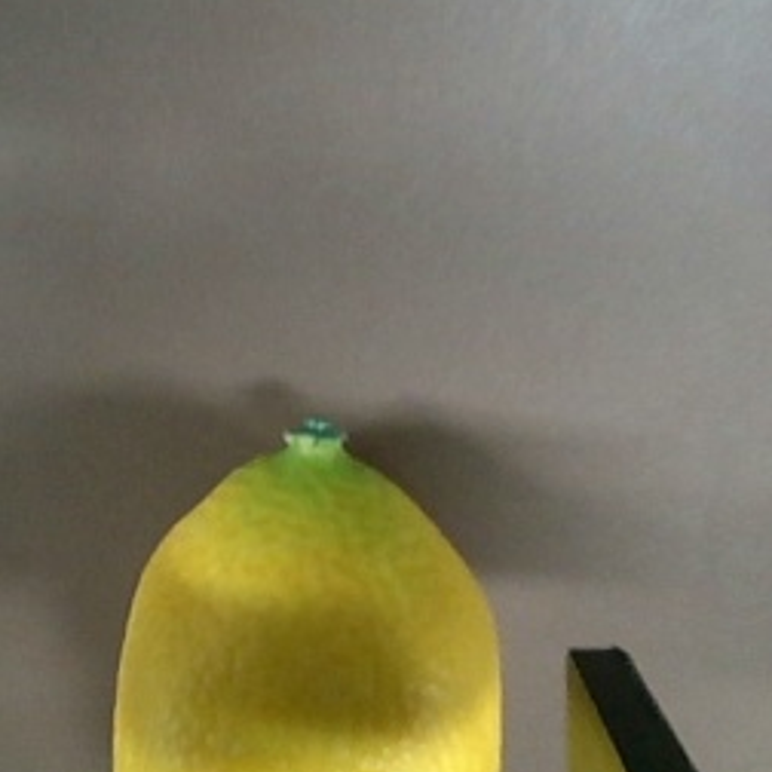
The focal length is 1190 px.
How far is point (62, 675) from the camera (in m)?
0.22
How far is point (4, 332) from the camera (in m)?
0.20
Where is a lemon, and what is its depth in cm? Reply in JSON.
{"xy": [307, 696], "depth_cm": 15.0}
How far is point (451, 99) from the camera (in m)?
0.19
